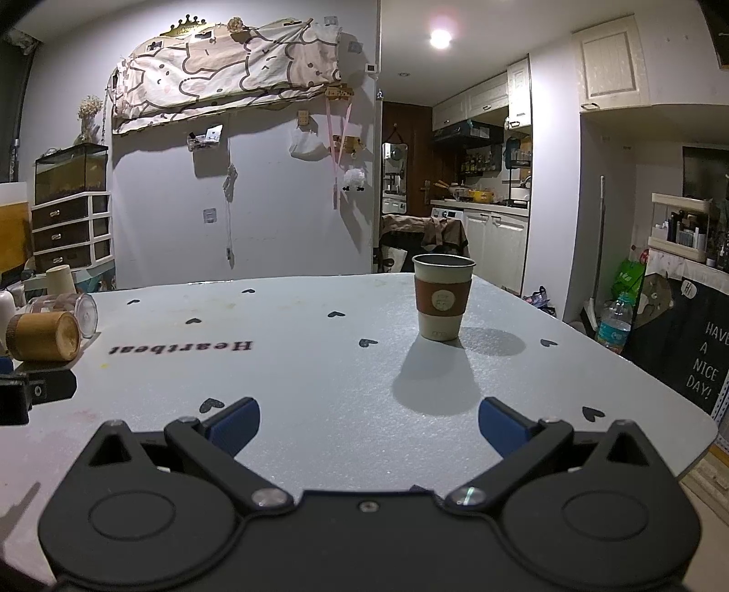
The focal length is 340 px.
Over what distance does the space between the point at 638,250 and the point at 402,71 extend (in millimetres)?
2194

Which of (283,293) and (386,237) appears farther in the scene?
(386,237)

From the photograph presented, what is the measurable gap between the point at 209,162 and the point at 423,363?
120.9 centimetres

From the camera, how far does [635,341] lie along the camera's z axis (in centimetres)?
124.7

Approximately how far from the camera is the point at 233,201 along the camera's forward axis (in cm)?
120.5

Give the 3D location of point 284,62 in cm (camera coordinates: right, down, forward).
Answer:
(-34.1, -99.3, 102.1)

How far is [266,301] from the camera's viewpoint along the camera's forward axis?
59.2 centimetres

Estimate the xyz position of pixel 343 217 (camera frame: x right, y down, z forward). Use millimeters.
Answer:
(-114, -397, 1322)

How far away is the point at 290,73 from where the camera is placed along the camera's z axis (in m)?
1.04

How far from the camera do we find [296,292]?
64.4 centimetres

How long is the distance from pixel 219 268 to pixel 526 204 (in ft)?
6.01

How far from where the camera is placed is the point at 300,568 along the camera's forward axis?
4.0 cm

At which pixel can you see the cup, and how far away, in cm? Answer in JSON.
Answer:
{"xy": [443, 298], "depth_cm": 42.0}

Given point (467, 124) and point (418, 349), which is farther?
point (467, 124)

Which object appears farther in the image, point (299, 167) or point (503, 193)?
point (503, 193)

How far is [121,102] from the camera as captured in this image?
34.22 inches

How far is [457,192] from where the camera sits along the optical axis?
9.906ft

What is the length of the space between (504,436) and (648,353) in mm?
1631
